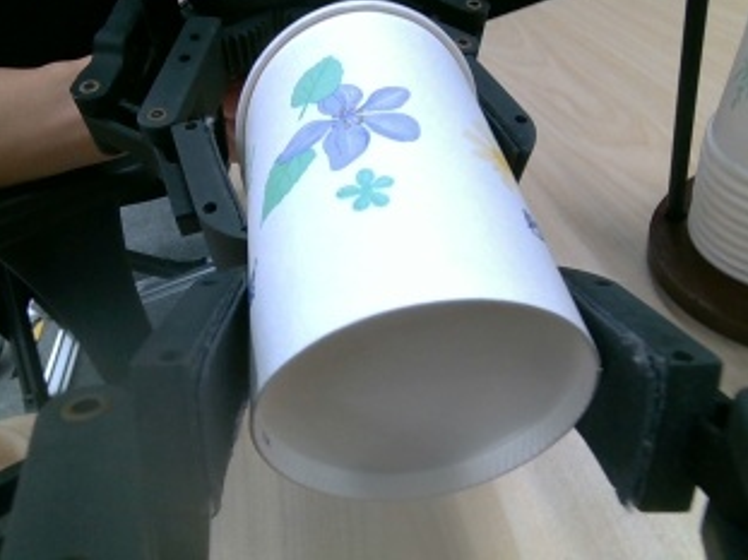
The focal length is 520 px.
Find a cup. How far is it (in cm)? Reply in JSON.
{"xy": [426, 352], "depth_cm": 6.9}
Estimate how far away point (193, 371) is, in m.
0.063
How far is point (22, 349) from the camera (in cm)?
123.1
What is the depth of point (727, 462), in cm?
6.5
